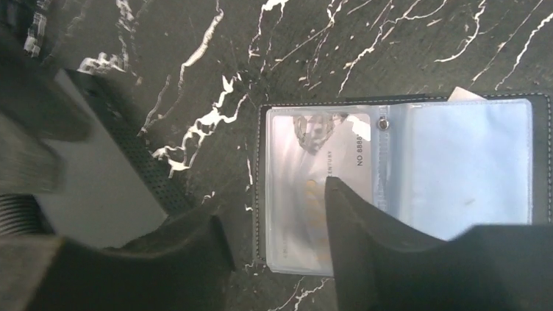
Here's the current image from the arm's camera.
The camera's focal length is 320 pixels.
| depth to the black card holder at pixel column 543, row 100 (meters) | 0.153 |
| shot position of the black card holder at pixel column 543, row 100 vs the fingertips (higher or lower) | higher |
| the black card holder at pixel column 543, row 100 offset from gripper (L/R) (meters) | right: 0.125 |
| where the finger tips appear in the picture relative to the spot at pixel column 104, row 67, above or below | below |
